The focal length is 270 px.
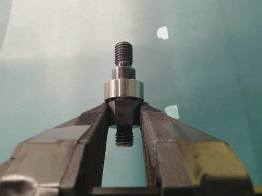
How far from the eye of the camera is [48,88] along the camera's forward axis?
262mm

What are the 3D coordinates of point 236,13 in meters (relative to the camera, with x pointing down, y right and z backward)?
(-0.089, 0.107, -0.265)

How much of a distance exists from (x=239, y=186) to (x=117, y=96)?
10.2cm

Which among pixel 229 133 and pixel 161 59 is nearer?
pixel 229 133

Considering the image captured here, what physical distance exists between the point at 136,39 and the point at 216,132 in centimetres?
12.1

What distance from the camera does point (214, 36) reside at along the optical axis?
0.258 meters

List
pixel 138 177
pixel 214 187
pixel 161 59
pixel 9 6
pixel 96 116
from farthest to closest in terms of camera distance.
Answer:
pixel 9 6, pixel 161 59, pixel 138 177, pixel 96 116, pixel 214 187

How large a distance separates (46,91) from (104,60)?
0.065 meters

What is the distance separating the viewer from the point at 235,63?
24.3 centimetres

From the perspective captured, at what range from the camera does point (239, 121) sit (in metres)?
0.222

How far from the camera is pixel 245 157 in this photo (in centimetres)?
21.0

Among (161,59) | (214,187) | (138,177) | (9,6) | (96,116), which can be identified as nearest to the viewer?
(214,187)

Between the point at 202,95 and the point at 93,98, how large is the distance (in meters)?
0.100

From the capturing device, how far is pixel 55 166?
2.56 inches

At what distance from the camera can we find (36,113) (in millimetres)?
253

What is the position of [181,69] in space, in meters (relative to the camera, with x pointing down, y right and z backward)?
(-0.030, 0.049, -0.249)

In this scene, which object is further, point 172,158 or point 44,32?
point 44,32

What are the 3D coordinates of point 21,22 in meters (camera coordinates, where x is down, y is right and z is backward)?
(-0.090, -0.122, -0.302)

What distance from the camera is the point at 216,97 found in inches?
9.19

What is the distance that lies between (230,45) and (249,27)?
28 mm

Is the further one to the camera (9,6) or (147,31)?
(9,6)

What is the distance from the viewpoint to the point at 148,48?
264mm

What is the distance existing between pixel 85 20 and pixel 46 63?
0.211ft
